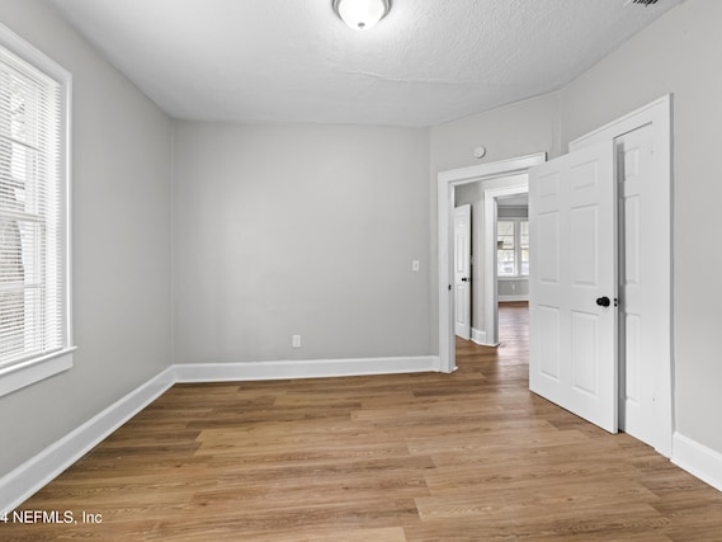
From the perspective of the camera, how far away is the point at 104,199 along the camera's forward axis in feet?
8.20

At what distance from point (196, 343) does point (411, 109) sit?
10.4 feet

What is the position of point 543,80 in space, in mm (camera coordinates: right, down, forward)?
(1486, -1546, 2821)

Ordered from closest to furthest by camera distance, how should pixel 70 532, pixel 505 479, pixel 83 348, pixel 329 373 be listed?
pixel 70 532 < pixel 505 479 < pixel 83 348 < pixel 329 373

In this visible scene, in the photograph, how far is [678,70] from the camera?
199 cm

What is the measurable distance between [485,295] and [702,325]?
321 cm

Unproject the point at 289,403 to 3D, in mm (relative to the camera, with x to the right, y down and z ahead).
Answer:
(-608, 1134, 3033)

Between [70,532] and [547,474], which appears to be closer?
[70,532]

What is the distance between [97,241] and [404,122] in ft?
9.49

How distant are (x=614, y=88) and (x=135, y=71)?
3.51 meters

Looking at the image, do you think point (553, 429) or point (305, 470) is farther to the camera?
point (553, 429)

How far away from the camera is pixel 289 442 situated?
2.35 meters

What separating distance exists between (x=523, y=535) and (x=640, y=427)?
4.52ft

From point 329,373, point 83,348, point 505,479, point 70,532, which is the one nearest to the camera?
point 70,532

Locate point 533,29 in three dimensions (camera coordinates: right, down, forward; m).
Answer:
(1.08, -1.51, 2.18)

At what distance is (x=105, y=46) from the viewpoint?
2.36 m

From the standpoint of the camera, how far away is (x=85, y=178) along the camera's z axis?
230 centimetres

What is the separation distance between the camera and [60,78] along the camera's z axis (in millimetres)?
2054

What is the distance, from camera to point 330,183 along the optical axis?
374 cm

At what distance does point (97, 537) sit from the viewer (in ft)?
5.01

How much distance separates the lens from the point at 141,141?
301cm

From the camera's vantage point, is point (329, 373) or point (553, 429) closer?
point (553, 429)

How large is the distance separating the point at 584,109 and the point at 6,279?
12.7ft
